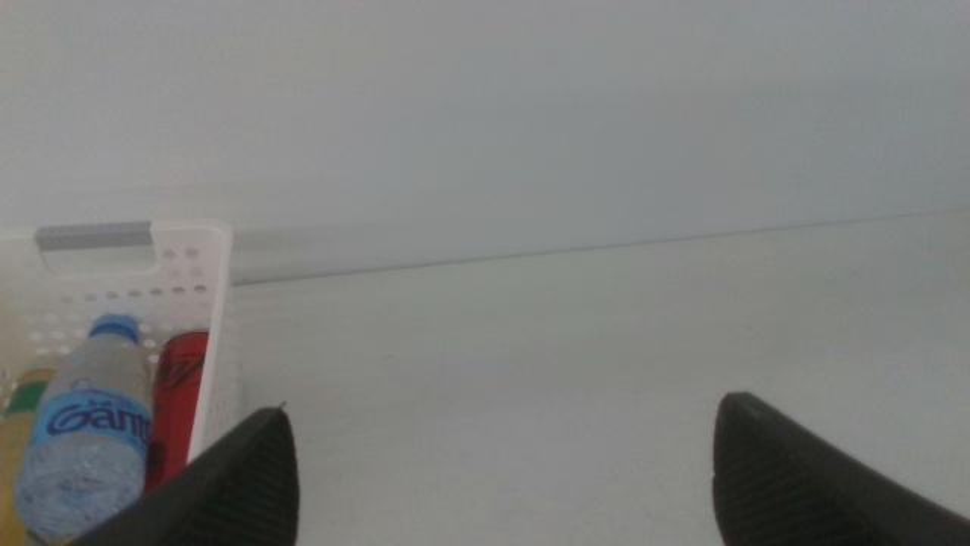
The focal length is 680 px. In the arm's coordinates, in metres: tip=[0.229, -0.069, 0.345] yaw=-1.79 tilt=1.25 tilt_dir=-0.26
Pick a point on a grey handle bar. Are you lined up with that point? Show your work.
Grey handle bar: at (96, 238)
Spot straight below the gripper: below the picture
Offset right in the picture ≈ -0.247 m
Offset up in the picture ≈ 0.307 m
Picture right, in the arm's axes = (cos(yaw), sin(yaw)) = (cos(-1.79), sin(-1.79)) = (-0.217, -0.976)
Picture up, in the arm's axes = (-sin(yaw), cos(yaw)) = (0.976, -0.217)
Move = offset right × picture right + offset up × picture up = -0.247 × (-0.217, -0.976) + 0.307 × (0.976, -0.217) = (0.353, 0.174) m
New position = tip + move = (0.229, -0.069) + (0.353, 0.174) = (0.582, 0.105) m
Length of the move = √(0.353² + 0.174²) = 0.394 m
Lined up (within 0.02 m)? 0.394 ≥ 0.02, so no
